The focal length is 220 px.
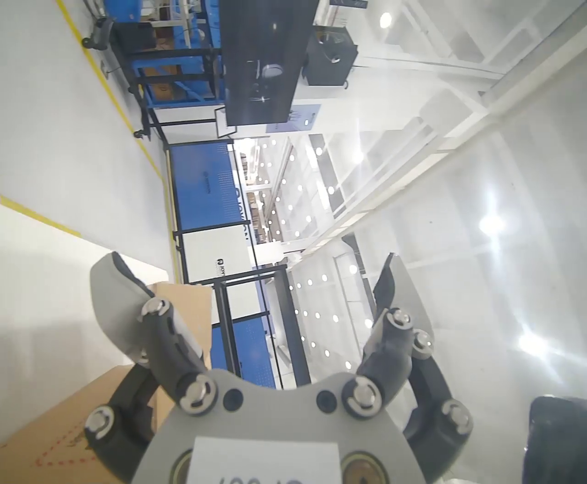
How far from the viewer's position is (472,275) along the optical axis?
384.8 cm

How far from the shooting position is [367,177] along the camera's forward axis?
4954 millimetres

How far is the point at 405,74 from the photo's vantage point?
3304 millimetres

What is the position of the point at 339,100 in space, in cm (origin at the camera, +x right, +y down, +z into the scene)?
(90.4, -222.5, 328.4)

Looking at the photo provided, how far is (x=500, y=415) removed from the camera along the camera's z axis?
331.2cm

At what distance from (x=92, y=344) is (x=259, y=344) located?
2.962 metres

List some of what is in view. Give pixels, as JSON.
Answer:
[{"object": "box", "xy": [69, 421]}]

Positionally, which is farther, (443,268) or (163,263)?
(443,268)

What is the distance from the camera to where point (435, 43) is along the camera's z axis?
3270 mm

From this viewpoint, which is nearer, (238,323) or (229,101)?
(229,101)

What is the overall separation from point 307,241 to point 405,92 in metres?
3.730

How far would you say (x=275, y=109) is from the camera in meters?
2.836

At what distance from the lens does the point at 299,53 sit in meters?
2.269

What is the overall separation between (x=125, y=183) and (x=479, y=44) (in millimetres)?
5389

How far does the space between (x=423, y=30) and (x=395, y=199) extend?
3.013 m

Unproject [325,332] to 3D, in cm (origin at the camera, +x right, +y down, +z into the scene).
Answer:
(130.9, 251.5, 631.1)

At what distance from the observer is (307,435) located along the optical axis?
0.051m

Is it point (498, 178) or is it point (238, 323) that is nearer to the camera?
point (238, 323)
